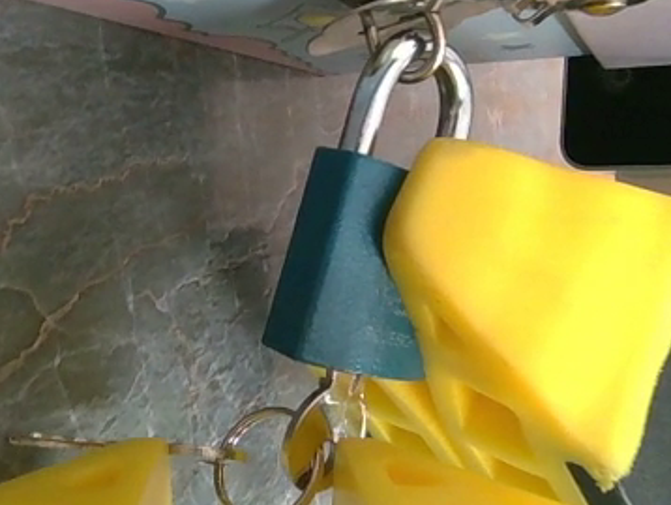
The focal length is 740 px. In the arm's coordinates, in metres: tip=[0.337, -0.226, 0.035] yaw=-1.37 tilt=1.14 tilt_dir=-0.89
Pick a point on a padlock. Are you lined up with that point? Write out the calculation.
Padlock: at (338, 258)
Where the gripper would land if it went straight down: (251, 472)
Offset right in the image ≈ -0.006 m (measured in the arm's xy plane; from this camera angle, the point appears right of the landing spot)
Offset up in the image ≈ 0.028 m
Image right, in the arm's axes = (cos(yaw), sin(yaw)) = (cos(-1.37), sin(-1.37)) = (0.199, -0.980)
Image up, in the arm's axes = (-sin(yaw), cos(yaw)) = (0.980, 0.199)
Move = offset right × image right + offset up × image up = -0.006 × (0.199, -0.980) + 0.028 × (0.980, 0.199) = (0.026, 0.011) m
Target = tip + move = (0.337, -0.226) + (0.026, 0.011) = (0.363, -0.215) m
Length of the move = √(0.026² + 0.011²) = 0.028 m
Lined up (within 0.02 m)? 0.028 ≥ 0.02, so no
